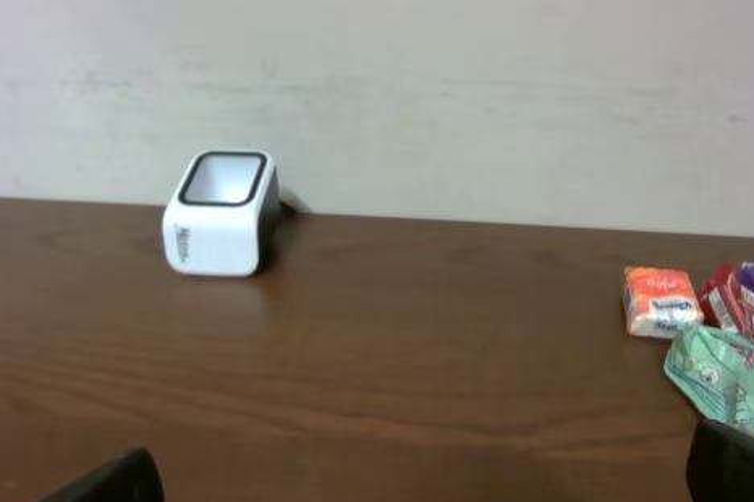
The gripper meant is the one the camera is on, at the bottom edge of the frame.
> State the lateral offset of the teal packet with respect to the gripper tips. In cm, please. Just the number. Use signs: + is left.
-20.3
> How far does the arm still need to advance before the fingertips are even with the teal packet, in cm? Just the number.
19.1
